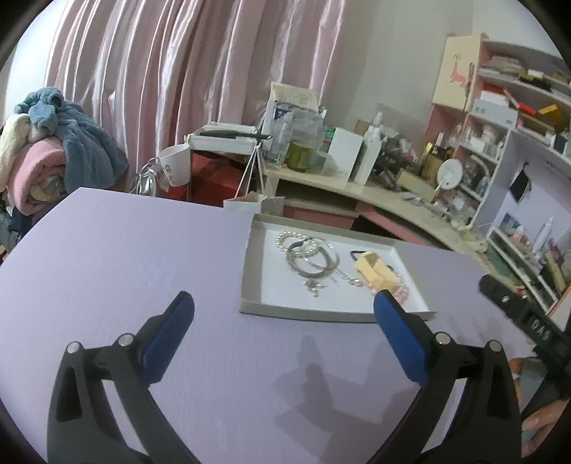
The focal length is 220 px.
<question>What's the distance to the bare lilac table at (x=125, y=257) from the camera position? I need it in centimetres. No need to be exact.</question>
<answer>Approx. 25 cm</answer>
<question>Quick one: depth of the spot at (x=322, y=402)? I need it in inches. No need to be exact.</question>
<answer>Approx. 7 in</answer>
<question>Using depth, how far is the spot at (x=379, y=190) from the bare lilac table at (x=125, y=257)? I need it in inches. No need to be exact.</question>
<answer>Approx. 35 in</answer>
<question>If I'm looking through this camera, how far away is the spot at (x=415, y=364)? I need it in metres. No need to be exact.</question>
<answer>Approx. 0.06 m</answer>
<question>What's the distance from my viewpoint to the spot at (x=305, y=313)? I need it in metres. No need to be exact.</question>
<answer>Approx. 0.24 m</answer>
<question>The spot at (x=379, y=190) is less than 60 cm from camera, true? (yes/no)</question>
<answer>No</answer>
